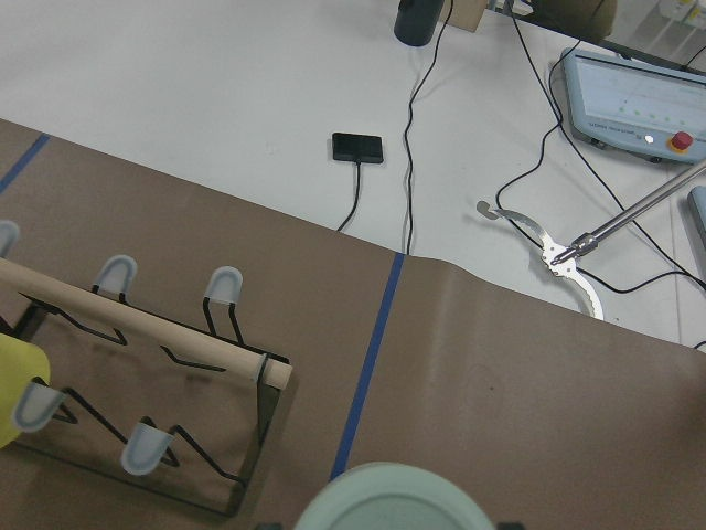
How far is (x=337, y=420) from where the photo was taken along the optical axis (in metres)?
0.448

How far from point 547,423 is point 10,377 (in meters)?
0.433

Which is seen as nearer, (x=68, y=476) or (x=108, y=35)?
(x=68, y=476)

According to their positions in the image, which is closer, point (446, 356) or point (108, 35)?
point (446, 356)

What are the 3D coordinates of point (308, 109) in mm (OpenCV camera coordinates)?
(-68, -239, 780)

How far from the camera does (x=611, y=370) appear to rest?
52.0 cm

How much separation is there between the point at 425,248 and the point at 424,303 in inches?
7.03

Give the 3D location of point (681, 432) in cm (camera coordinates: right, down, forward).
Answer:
(32.2, 16.2, 49.9)

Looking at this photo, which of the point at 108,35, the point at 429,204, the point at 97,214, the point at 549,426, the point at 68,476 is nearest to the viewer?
the point at 68,476

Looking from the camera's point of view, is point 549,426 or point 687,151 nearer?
point 549,426

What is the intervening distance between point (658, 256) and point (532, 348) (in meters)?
0.371

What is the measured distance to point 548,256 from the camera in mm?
700

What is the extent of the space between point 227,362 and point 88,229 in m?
0.307

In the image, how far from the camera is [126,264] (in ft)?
1.037

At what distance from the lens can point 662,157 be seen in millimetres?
827

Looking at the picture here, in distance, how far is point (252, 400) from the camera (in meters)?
0.444

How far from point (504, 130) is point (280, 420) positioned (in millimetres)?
613

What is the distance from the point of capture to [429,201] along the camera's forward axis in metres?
0.729

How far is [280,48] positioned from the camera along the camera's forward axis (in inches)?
33.10

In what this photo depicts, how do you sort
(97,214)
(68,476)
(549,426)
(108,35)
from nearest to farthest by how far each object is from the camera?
(68,476), (549,426), (97,214), (108,35)

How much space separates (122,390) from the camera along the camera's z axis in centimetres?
43.0

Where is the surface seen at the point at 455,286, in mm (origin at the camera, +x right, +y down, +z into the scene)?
(106, 20, 532)

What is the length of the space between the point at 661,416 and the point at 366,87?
0.613 m
